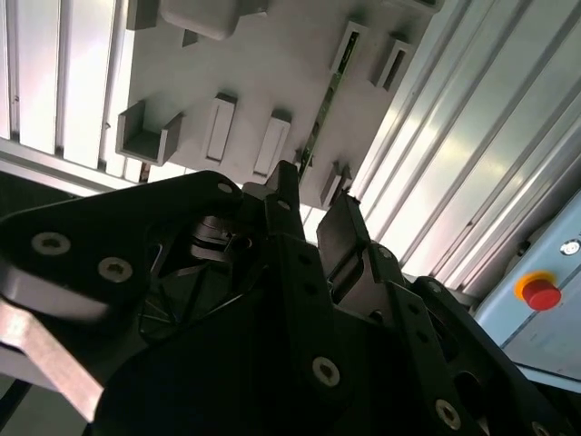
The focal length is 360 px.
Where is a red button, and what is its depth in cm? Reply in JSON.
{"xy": [541, 295], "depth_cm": 32.8}
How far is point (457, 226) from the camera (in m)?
0.362
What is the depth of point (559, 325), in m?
0.379
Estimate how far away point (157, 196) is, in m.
0.092
